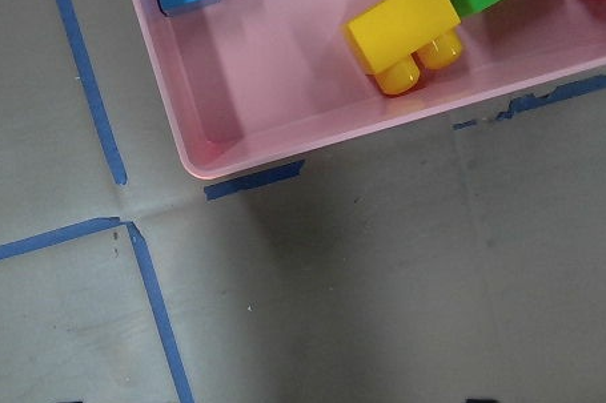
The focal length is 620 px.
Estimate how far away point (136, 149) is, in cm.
43.8
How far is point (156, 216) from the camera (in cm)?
44.5
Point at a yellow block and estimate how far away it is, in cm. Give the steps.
Position in the image: (417, 17)
Edges: (360, 60), (455, 9)
Size in pixels = sqrt((455 - 360)**2 + (60 - 9)**2) = 108 px
Actual size ~ 6.7 cm
Distance = focal length * actual size / size in pixels = 620 * 6.7 / 108 = 38.5 cm
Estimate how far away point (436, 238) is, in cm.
44.8
